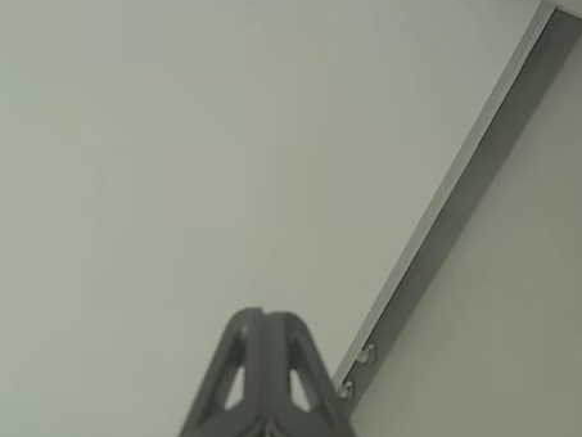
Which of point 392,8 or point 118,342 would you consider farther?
point 118,342

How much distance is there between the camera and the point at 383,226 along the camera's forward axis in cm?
87.1

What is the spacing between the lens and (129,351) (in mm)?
903

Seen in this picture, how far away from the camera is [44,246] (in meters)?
0.800

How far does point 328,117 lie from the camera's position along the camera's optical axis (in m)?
0.782

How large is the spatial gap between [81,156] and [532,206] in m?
0.547

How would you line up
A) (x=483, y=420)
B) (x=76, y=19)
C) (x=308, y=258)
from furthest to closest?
(x=308, y=258)
(x=483, y=420)
(x=76, y=19)

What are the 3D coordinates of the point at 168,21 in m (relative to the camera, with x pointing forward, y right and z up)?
(0.700, -0.134, 0.214)

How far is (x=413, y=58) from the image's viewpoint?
0.766 metres

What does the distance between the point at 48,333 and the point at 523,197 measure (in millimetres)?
663

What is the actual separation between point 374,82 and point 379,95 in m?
0.018

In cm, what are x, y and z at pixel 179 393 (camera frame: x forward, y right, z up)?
(94.6, -17.3, -27.2)

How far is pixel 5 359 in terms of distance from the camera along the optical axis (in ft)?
2.867

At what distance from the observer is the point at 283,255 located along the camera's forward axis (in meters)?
0.866

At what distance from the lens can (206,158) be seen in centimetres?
78.1

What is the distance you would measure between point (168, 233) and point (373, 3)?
0.370m

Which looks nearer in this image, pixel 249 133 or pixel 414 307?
pixel 249 133

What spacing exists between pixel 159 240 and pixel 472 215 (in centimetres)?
43.2

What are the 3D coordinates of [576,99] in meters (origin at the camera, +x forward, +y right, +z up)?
(0.772, 0.330, 0.136)

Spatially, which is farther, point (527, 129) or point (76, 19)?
point (527, 129)

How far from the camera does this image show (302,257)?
2.865 ft

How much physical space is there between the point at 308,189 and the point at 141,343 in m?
0.334

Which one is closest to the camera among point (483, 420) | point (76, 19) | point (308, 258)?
point (76, 19)
